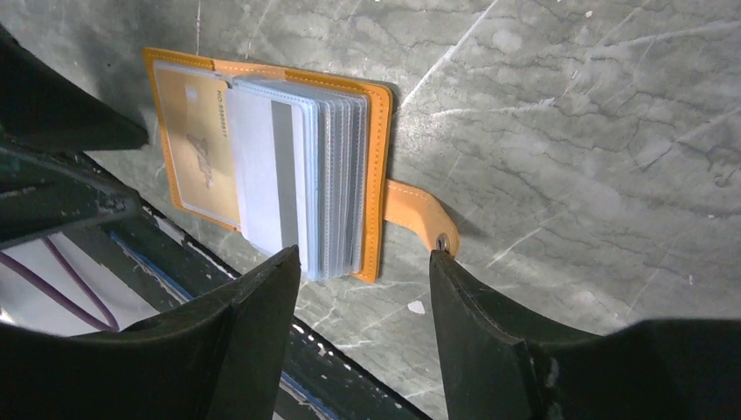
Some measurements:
With respect to the fingers, the card holder located at (397, 203) is located on the right.
Along where the gripper points, the separation between its tips and the card holder located at (397, 203) is 0.036 metres.
